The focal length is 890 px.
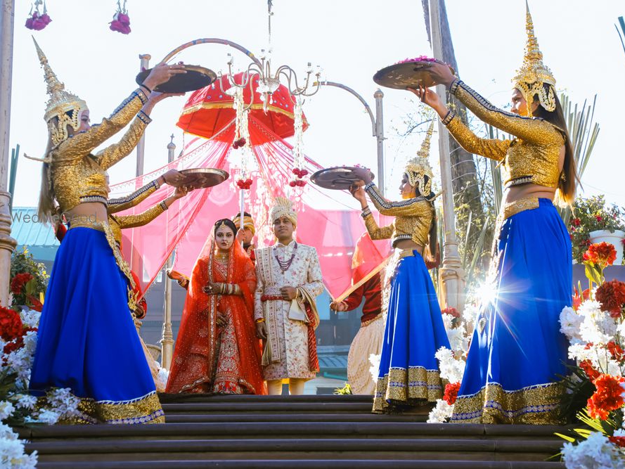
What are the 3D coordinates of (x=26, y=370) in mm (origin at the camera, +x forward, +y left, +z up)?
(5689, 1841, -878)

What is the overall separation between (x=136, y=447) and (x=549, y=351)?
2.47 metres

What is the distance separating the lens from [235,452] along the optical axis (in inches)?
191

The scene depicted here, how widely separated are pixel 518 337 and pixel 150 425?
2.25 metres

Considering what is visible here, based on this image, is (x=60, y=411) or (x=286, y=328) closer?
(x=60, y=411)

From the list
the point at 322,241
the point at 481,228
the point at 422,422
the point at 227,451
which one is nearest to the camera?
the point at 227,451

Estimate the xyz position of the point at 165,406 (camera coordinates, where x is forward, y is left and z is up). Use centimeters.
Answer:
(631, 105, -123)

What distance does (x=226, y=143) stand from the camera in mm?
10719

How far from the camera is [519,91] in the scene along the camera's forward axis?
19.9ft

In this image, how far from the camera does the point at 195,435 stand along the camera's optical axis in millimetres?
5143

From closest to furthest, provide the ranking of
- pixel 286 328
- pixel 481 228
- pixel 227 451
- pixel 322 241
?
pixel 227 451
pixel 286 328
pixel 322 241
pixel 481 228

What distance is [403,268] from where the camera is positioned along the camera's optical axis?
6.67 meters

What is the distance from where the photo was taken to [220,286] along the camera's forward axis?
26.4 ft

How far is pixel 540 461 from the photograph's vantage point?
4.65 meters

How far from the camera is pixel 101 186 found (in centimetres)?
616

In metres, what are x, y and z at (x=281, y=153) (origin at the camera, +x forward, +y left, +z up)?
(10.61, 0.37, 0.97)

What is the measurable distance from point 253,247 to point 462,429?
469cm

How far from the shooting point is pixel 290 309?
27.3 feet

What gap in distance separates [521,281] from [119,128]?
9.50 ft

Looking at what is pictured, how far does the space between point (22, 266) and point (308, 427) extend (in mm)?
6171

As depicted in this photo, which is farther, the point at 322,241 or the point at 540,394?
the point at 322,241

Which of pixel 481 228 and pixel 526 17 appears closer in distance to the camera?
pixel 526 17

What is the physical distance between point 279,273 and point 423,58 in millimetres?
3160
